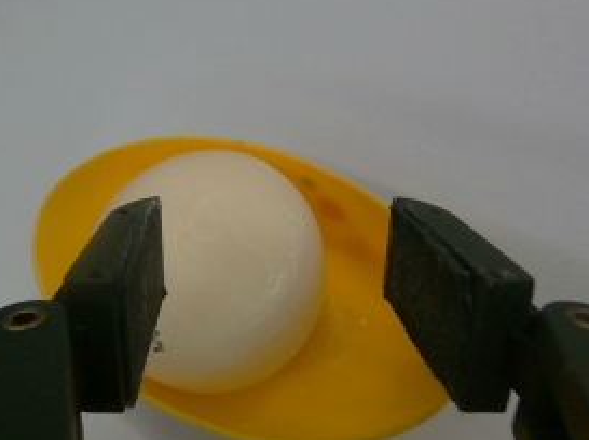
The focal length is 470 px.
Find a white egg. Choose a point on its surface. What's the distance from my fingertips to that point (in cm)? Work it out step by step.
Where the fingertips would meet: at (275, 236), depth ~ 11.2 cm
White egg: at (240, 227), depth ~ 12.8 cm
Ahead = object depth - fingertip depth = 12.8 - 11.2 = 1.6 cm
Right of the fingertips ~ -0.8 cm
Down from the fingertips ~ -0.1 cm
Straight-line distance = sqrt(ahead**2 + right**2 + down**2) = sqrt(1.6**2 + (-0.8)**2 + (-0.1)**2) = 1.8 cm
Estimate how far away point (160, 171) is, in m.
0.13
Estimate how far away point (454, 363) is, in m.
0.07
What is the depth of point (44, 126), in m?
0.26
